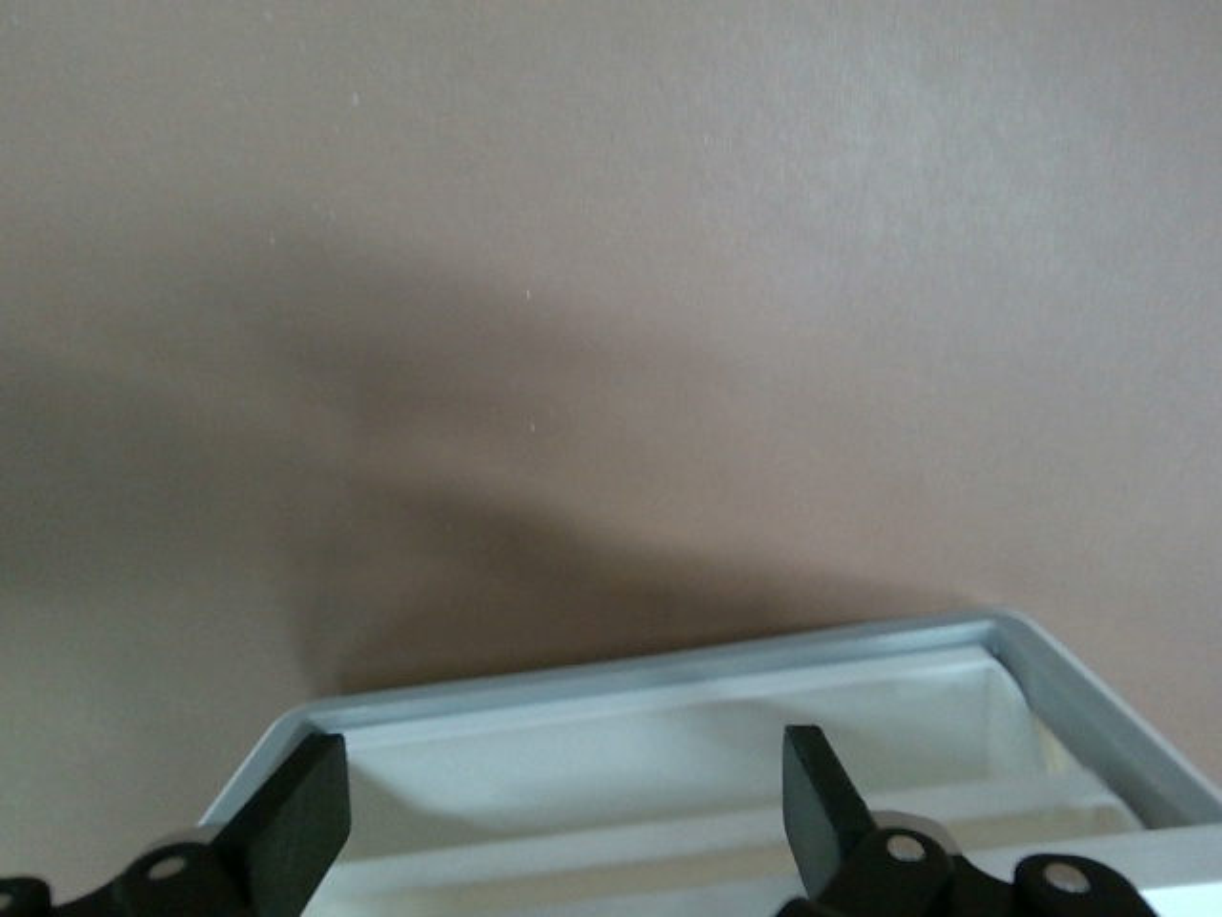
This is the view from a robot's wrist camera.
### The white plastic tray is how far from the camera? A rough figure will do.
270 mm

